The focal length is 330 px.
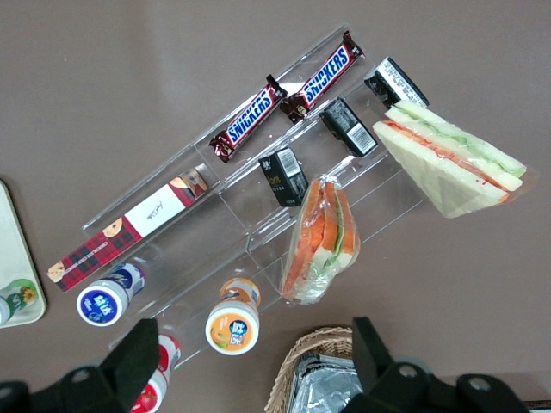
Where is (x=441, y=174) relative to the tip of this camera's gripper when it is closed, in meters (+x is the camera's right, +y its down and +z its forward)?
(0.168, -0.085, 0.167)

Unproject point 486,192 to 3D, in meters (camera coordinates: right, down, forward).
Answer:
(0.183, -0.013, 0.290)

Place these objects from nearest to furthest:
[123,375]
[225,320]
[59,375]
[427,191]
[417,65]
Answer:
[123,375], [225,320], [427,191], [417,65], [59,375]

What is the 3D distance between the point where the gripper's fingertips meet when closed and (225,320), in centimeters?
19.8

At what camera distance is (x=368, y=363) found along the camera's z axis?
110mm

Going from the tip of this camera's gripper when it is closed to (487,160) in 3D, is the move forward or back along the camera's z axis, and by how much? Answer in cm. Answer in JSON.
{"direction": "forward", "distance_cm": 15.0}

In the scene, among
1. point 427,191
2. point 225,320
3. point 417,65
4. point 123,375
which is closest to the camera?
point 123,375

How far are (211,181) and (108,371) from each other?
0.449 meters

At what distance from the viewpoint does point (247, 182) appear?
0.544 metres

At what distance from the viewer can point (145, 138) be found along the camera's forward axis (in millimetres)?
532

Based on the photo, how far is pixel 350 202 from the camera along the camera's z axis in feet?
1.809

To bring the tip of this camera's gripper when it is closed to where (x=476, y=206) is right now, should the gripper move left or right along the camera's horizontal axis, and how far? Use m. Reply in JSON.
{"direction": "right", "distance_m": 0.197}

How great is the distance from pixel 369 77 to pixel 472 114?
23.7 cm

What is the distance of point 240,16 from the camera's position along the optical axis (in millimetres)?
499

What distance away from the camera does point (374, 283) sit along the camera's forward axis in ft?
1.897

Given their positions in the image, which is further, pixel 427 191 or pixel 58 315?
pixel 58 315

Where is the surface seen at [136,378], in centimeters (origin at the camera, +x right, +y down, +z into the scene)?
(-5.1, 6.2, 11.8)

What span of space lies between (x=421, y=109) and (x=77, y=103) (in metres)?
0.506

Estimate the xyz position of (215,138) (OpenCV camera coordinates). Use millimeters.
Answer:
(-94, -102, 490)

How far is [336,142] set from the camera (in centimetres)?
53.0

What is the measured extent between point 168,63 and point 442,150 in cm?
41.7

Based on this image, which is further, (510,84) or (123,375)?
(510,84)

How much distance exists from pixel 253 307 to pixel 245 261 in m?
0.211

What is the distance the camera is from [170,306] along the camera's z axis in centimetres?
58.4

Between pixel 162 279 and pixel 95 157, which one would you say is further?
pixel 162 279

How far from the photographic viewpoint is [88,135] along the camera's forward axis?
53.1cm

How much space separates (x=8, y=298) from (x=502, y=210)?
816 mm
